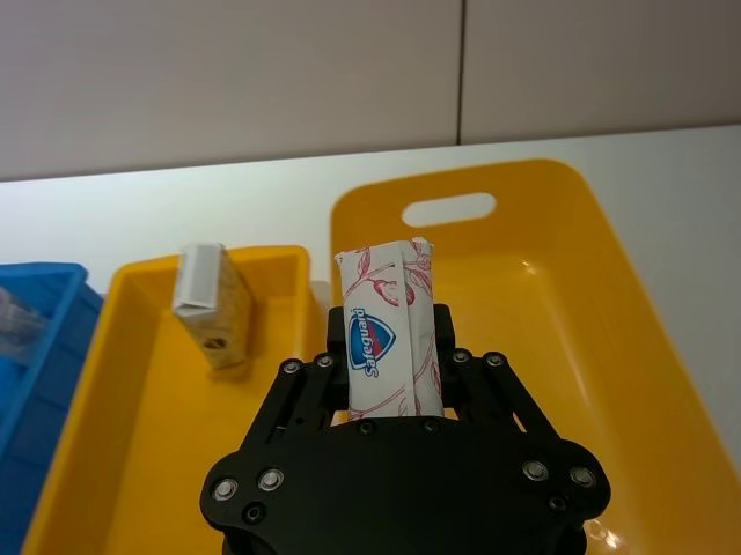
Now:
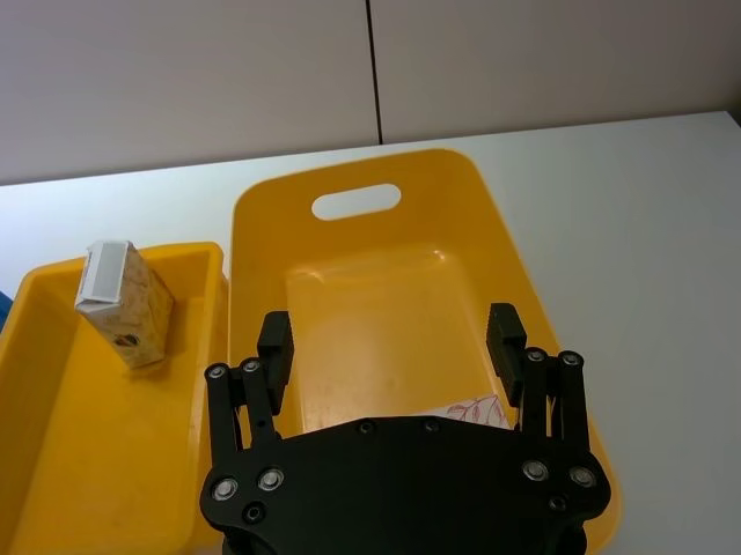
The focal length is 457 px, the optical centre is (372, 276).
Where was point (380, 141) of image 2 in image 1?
[458, 140]
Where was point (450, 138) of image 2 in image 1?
[535, 139]
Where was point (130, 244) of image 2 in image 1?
[222, 247]
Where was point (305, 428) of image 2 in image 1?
hidden
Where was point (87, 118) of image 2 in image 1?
[170, 111]
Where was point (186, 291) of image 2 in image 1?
[268, 293]
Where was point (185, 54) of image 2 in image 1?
[274, 50]
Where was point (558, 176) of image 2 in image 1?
[653, 184]
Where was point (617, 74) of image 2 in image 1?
[730, 74]
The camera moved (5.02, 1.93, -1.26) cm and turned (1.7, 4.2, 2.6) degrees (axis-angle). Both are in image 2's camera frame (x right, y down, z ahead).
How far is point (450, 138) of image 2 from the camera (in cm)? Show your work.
In image 1: (535, 139)
Lens distortion: small
Without the rotation = (535, 139) rotated by (-1.7, -4.2, -2.6) degrees = (491, 150)
Disparity in x = 491 − 450 = 41 px
Pixels from centre = 491 − 372 = 119 px
Depth = (focal length × move right − pixels from centre × move ahead) / disparity = (457 × 5.02 − 119 × (-1.26)) / 41 = (2294.14 − (-149.94)) / 41 = 2444.08 / 41 = 59.6 cm
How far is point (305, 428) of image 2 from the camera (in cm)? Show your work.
In image 1: hidden, so can't triangulate
Depth ≈ 38.1 cm
